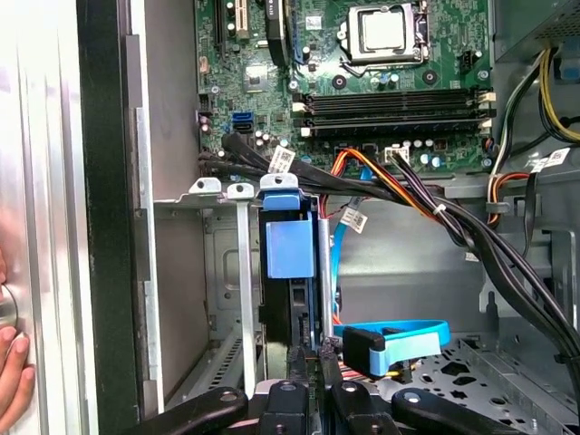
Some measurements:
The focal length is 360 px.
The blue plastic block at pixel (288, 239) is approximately 2 cm in width.
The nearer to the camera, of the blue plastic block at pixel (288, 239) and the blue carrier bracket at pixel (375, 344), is the blue carrier bracket.
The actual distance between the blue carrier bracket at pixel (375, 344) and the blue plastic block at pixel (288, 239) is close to 6 cm.
